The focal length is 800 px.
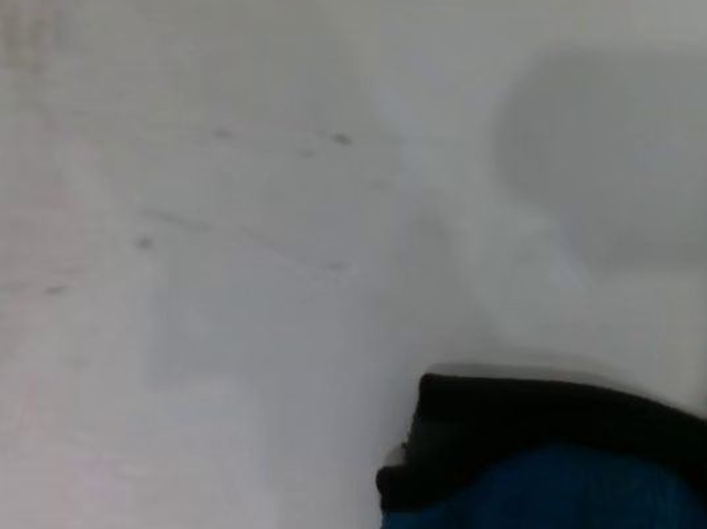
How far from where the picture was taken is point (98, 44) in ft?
0.621

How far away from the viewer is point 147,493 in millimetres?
182

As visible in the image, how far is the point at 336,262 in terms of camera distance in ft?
0.622

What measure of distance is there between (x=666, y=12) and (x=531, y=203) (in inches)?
2.38

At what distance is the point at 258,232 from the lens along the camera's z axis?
0.619ft

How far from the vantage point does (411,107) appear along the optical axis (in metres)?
0.194

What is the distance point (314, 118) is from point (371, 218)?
2.7cm

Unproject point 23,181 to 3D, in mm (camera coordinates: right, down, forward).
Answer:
(-74, -19, 185)

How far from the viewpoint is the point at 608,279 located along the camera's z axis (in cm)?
19.4

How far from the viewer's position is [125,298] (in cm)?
18.5

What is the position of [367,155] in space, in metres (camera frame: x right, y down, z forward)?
(0.003, -0.026, 0.192)

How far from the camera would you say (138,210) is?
187mm

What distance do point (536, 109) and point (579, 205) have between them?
0.085 ft

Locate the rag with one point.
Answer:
[559, 520]
